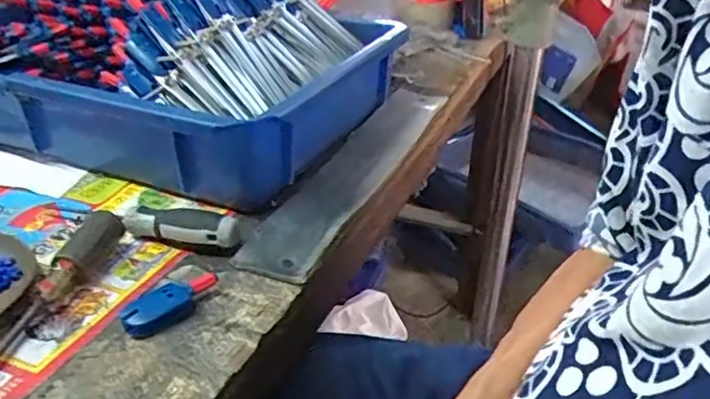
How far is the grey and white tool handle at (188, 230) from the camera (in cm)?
40.2
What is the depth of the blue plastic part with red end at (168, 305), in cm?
35.0
